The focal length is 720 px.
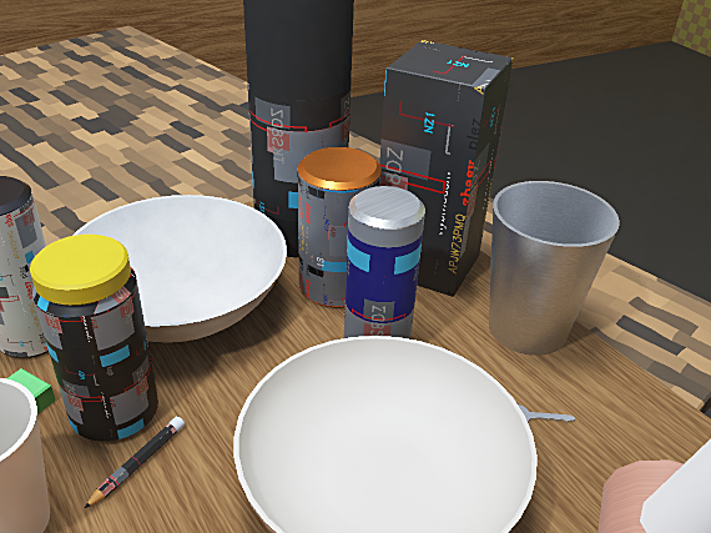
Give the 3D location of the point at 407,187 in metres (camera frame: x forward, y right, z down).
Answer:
(0.596, 0.043, -0.065)

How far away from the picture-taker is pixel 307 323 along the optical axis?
60.0 centimetres

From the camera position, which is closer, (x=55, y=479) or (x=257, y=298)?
(x=55, y=479)

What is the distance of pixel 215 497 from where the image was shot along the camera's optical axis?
1.509 feet

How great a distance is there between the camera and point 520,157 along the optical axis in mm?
2799

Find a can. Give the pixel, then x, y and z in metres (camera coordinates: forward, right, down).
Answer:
[3,257], at (0.495, -0.243, -0.006)

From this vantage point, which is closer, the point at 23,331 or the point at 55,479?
the point at 55,479

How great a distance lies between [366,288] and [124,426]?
0.189 meters

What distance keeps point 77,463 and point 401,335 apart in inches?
9.54

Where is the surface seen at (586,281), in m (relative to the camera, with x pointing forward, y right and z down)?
(0.534, 0.170, 0.011)

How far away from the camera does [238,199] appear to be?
756 millimetres

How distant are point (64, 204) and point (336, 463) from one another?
42.9cm

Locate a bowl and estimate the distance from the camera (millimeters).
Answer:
(384,456), 487 millimeters

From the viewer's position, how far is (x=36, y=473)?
15.98 inches

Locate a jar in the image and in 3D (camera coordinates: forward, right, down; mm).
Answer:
[95, 335], at (432, -156, 41)

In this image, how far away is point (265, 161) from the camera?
62.7cm

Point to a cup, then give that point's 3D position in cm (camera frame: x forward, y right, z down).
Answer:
[3,488], at (38.2, -18.7, 11.8)

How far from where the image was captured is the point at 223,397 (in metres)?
0.530

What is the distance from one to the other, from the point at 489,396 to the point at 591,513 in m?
0.096

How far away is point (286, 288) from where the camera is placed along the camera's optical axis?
63.6 cm

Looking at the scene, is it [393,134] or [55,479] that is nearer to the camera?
[55,479]
